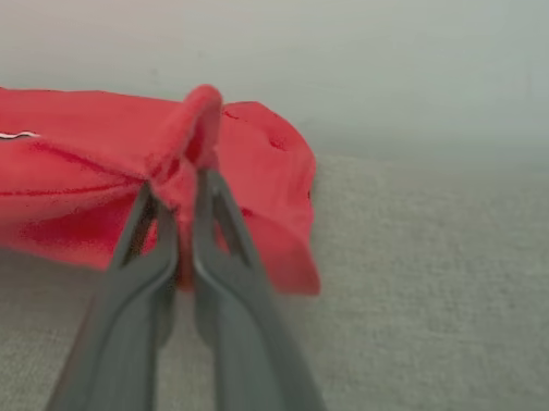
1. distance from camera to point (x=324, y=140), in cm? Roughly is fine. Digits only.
45
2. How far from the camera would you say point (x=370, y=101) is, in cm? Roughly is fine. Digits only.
42
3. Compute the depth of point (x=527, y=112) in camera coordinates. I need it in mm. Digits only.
419
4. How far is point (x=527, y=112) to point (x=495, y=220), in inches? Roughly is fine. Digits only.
7
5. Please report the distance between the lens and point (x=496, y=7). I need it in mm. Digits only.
361
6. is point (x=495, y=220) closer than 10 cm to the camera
no
